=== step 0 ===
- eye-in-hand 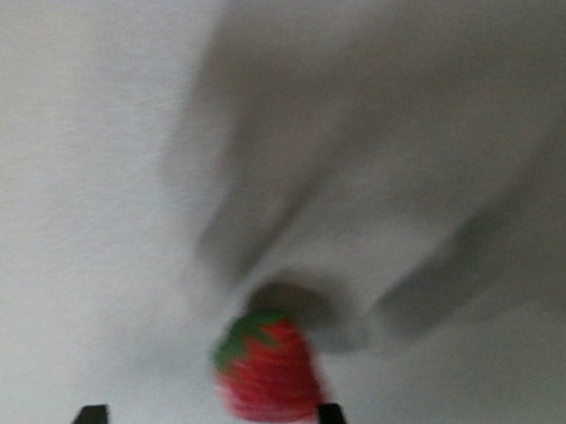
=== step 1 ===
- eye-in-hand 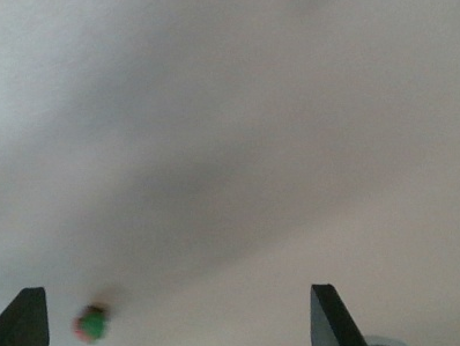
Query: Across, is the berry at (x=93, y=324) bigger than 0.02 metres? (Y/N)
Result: Y
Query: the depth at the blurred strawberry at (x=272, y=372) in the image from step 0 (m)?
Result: about 0.157 metres
